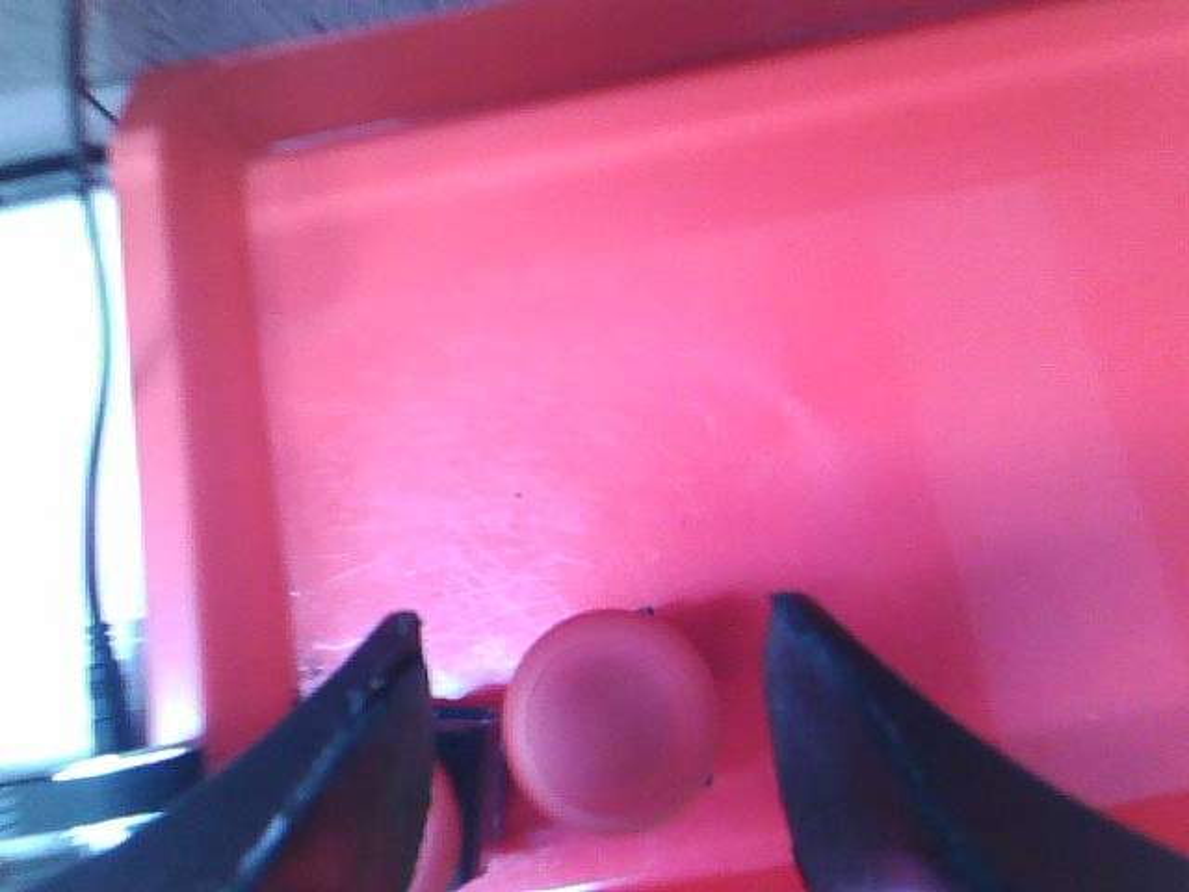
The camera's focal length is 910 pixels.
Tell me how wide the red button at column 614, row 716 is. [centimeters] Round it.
4

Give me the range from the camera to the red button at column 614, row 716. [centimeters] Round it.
16

